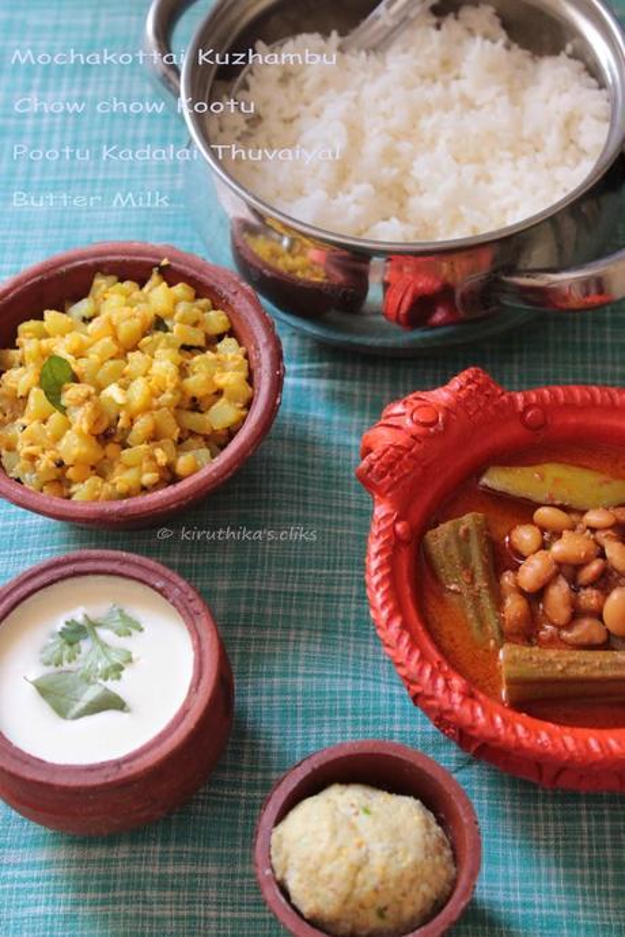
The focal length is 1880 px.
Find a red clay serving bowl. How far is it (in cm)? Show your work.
Position in the image: (385, 777)
Endpoints: (260, 815), (474, 818)
Size in the image = √((474 - 260)² + (818 - 815)²) = 214 px
Real size ≈ 8.3 cm
Distance from the camera = focal length × real size / size in the image = 1880 × 8.3 / 214 = 72.9 cm
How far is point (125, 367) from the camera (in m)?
0.83
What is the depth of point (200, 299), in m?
0.86
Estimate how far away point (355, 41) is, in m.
0.93
